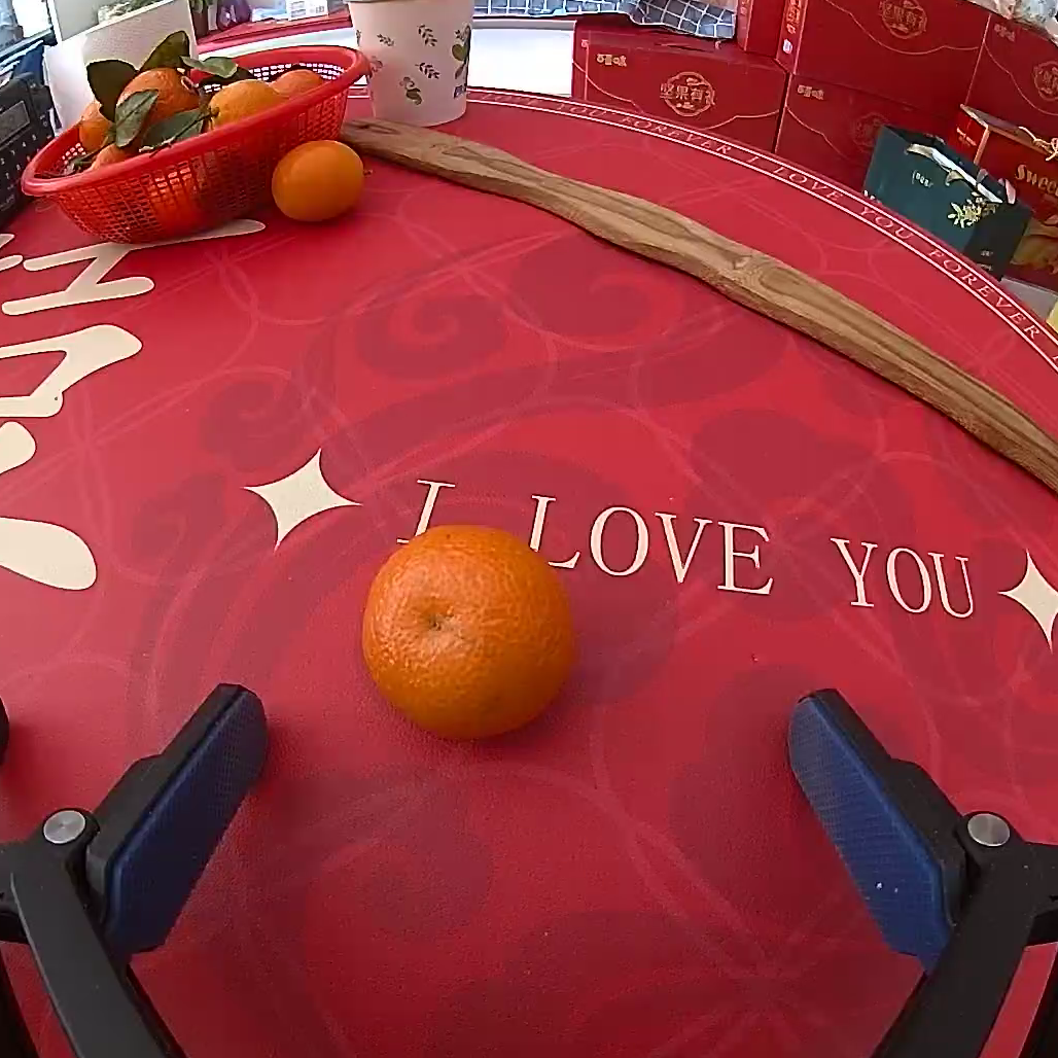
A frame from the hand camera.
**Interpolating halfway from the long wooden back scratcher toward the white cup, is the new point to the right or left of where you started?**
Left

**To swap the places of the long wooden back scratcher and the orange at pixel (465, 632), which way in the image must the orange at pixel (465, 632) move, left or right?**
Right

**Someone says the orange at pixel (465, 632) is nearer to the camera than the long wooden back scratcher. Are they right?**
Yes

